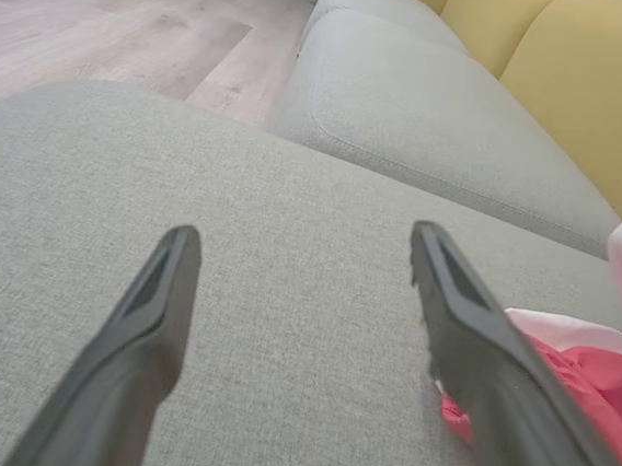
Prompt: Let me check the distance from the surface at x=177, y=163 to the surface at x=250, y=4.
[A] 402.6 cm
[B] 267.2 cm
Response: B

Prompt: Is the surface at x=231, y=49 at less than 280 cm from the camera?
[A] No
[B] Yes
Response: B

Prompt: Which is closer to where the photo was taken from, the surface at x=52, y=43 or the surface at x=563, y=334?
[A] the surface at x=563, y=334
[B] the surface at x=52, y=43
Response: A

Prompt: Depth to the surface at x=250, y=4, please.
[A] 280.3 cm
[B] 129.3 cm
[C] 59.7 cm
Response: A

